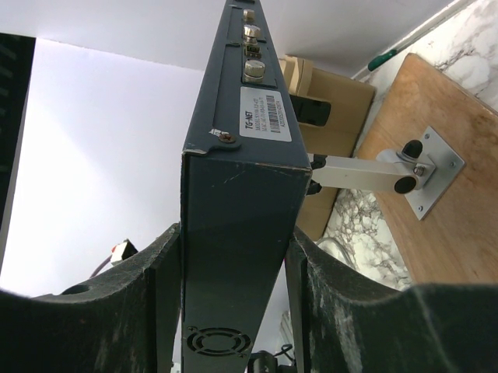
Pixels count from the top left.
**Question:** If we only count the gripper's forward direction, how far is the metal bracket at (448, 163) from the fingertips?
A. 134 mm
B. 194 mm
**Answer:** B

**Question:** What direction, left or right, puts the gripper in line with the metal bracket at (448, 163)?
A. right
B. left
**Answer:** A

